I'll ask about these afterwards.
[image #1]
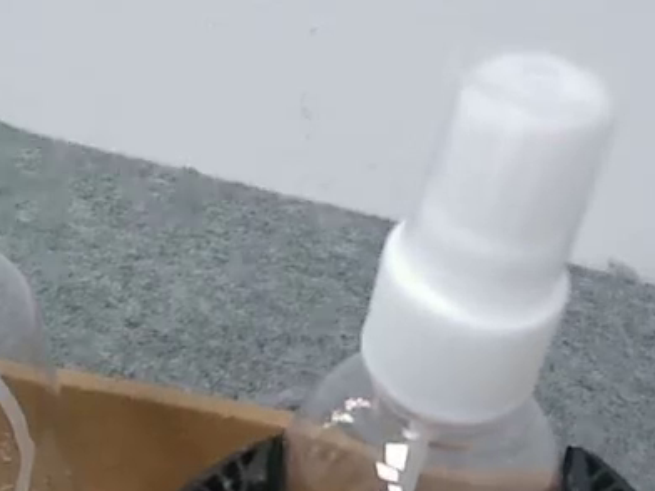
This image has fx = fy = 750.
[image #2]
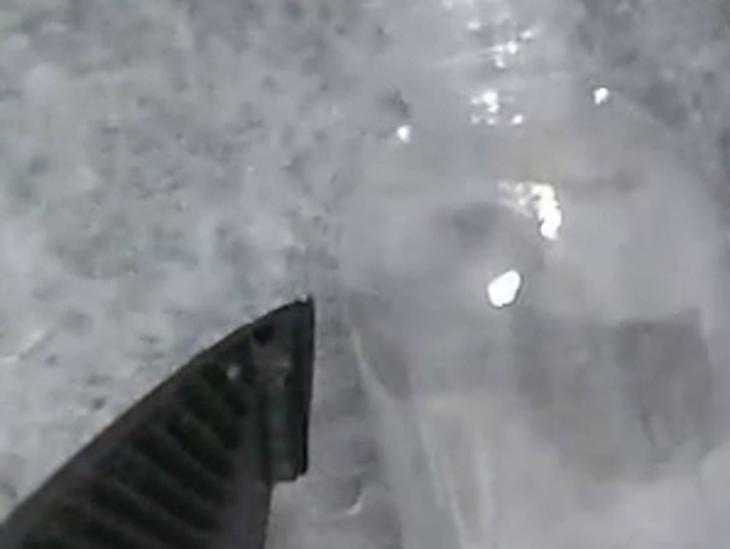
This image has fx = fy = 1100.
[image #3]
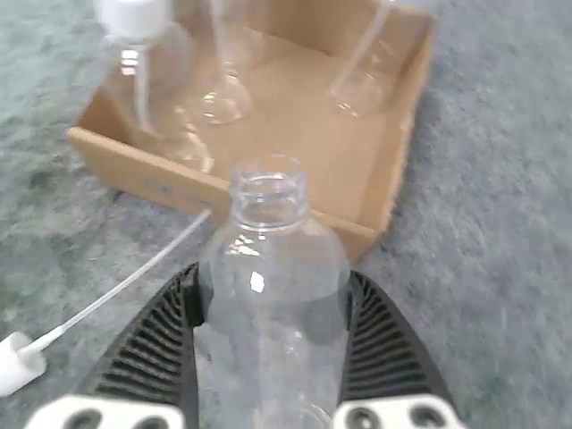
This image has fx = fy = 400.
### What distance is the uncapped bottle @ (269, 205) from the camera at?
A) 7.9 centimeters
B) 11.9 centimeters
B

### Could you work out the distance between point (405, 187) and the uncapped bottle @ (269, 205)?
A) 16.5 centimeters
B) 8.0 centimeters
A

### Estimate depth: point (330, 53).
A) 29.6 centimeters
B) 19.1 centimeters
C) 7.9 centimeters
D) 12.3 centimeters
A

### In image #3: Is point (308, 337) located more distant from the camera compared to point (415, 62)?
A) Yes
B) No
B

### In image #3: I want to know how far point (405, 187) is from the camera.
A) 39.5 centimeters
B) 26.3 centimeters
B

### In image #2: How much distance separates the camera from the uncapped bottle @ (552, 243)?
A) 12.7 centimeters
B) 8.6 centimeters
A

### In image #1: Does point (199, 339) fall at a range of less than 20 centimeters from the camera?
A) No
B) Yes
A

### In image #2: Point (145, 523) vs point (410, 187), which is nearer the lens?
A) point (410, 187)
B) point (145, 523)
B

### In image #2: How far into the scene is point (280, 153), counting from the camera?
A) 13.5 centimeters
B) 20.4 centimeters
A

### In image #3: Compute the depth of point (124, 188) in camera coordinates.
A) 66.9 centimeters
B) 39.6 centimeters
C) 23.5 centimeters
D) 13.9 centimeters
C

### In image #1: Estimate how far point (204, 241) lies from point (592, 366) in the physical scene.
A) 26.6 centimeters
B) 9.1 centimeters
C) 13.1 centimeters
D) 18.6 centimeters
D

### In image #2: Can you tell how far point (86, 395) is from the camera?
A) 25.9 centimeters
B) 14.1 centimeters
B

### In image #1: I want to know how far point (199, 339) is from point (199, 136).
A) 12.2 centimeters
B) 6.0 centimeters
A

